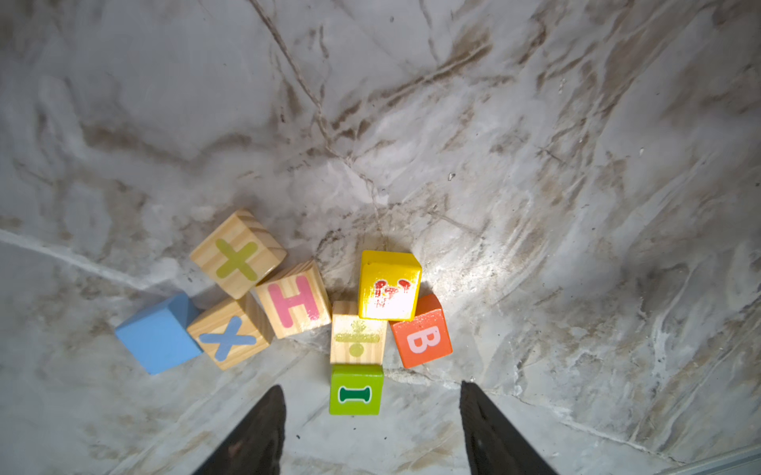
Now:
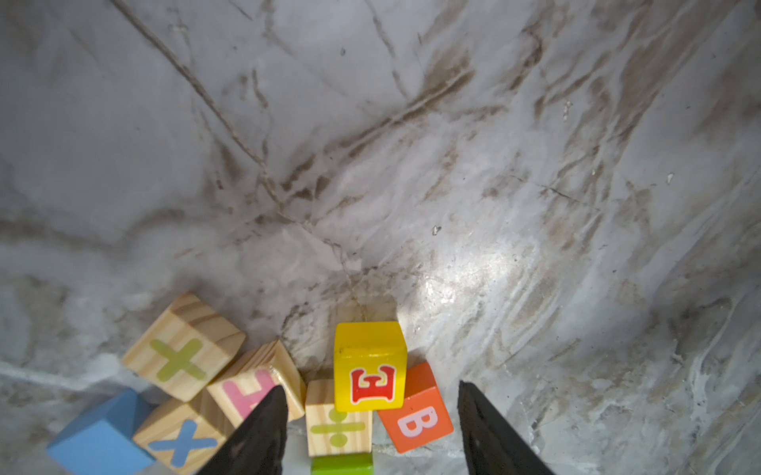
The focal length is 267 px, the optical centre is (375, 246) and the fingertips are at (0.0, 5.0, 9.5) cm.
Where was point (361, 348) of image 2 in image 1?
[385, 264]
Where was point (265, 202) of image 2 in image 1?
[317, 137]
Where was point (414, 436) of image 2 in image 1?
[419, 352]
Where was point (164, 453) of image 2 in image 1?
[211, 346]
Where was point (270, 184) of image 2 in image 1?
[322, 122]
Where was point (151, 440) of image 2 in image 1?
[202, 332]
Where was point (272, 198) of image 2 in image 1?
[322, 134]
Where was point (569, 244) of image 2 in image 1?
[558, 201]
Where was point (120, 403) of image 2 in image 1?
[177, 301]
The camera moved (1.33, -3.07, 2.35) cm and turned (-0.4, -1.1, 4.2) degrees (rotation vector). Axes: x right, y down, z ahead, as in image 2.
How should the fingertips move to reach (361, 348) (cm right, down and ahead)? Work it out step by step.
Match in image 1: (385, 264)
Lens distortion: small
With the camera's turn undone = (385, 264) rotated by (0.4, 1.1, -4.2) degrees = (391, 261)
Disparity in y = 261 − 348 = -87 px
Pixels from centre = 261 − 246 = 15 px
Depth = (focal length × move down − pixels from centre × move ahead) ÷ disparity = (267 × (-3.07) − 15 × 2.35) ÷ (-87) = (-819.69 − 35.25) ÷ (-87) = -854.94 ÷ (-87) = 9.8 cm
Right of the camera ≈ -0.5 cm
Down from the camera ≈ 3.5 cm
Offset = (right, down, depth) − fingertips = (-0.5, 3.5, 9.8) − (0.0, 5.0, 9.5) = (-0.5, -1.5, 0.3) cm
Between the fingers? maybe
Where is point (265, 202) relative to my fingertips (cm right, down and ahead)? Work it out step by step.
Match in image 1: (317, 137)
Lens distortion: small
With the camera's turn undone = (317, 137) rotated by (0.4, 1.1, -4.2) degrees = (314, 140)
Disparity in y = 140 − 202 = -62 px
Pixels from centre = 140 − 246 = -106 px
Depth = (focal length × move down − pixels from centre × move ahead) ÷ disparity = (267 × (-3.07) − (-106) × 2.35) ÷ (-62) = (-819.69 − (-249.1)) ÷ (-62) = -570.59 ÷ (-62) = 9.2 cm
Right of the camera = (x − centre x) × depth ÷ focal length = (265 − 375) × 9.2 ÷ 267 = -3.8 cm
Down from the camera = (y − centre y) × depth ÷ focal length = (202 − 246) × 9.2 ÷ 267 = -1.5 cm
Offset = (right, down, depth) − fingertips = (-3.8, -1.5, 9.2) − (0.0, 5.0, 9.5) = (-3.8, -6.5, -0.3) cm
Between the fingers? no
